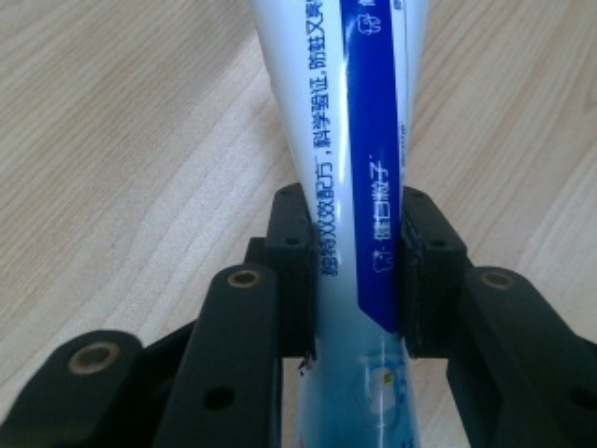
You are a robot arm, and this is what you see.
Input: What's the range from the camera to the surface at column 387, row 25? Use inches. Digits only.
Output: 3.2
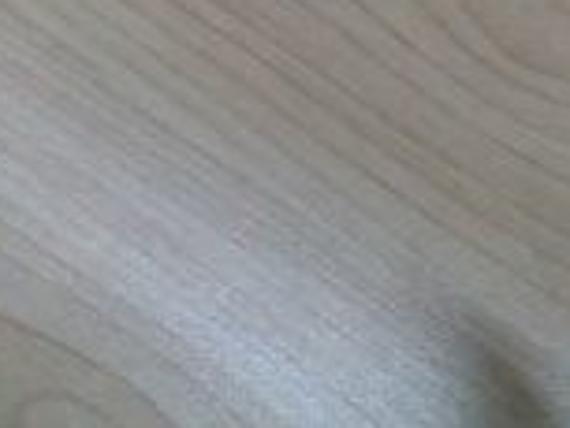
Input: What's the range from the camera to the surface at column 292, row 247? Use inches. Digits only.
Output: 4.9
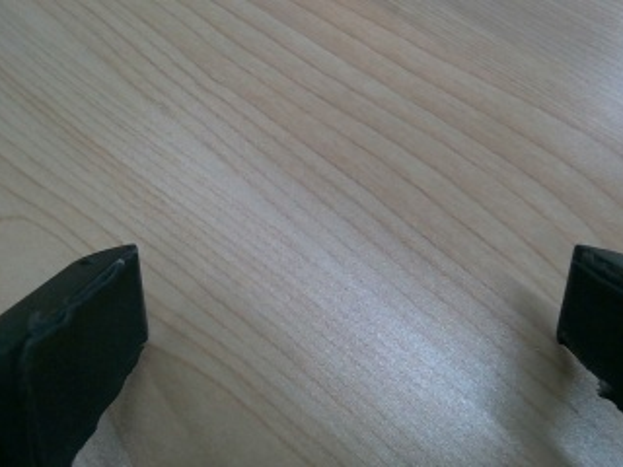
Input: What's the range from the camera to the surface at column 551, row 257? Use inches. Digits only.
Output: 4.3
